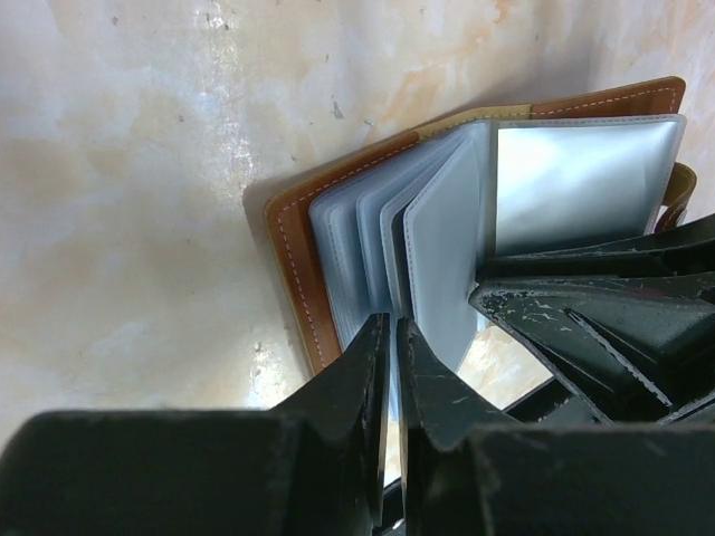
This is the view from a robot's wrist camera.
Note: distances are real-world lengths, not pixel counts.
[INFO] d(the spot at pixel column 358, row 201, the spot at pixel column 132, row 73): 59 mm.
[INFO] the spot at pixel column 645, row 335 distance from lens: 154 mm.
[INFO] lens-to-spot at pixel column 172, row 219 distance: 121 mm.
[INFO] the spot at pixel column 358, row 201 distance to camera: 132 mm.
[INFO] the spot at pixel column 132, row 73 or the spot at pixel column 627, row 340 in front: The spot at pixel column 132, row 73.
